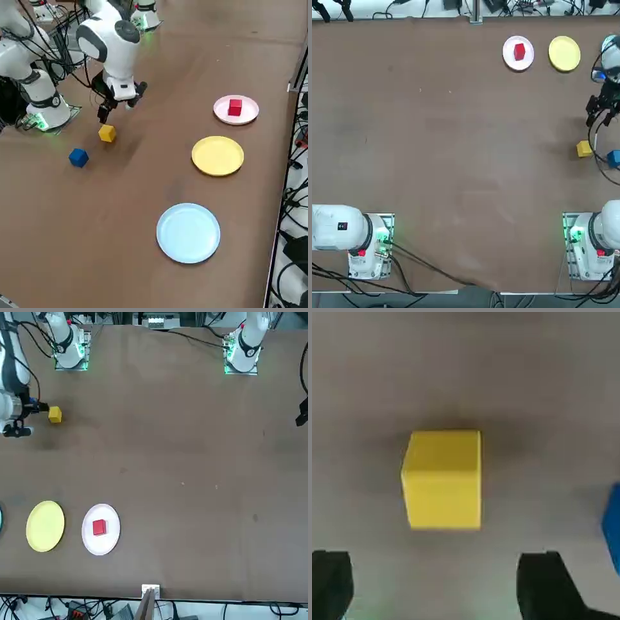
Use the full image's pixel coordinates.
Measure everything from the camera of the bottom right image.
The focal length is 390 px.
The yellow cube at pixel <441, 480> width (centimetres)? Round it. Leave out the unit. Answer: 5
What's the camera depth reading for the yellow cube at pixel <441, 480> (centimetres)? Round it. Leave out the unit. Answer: 24
